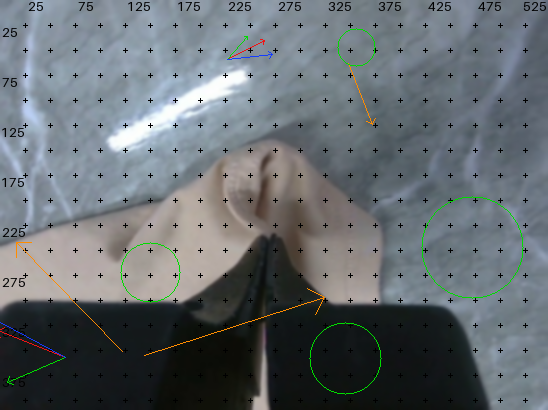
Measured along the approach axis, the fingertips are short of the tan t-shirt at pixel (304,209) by 2.1 centimetres.
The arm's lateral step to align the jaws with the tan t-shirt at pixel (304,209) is 1.6 centimetres to the right.
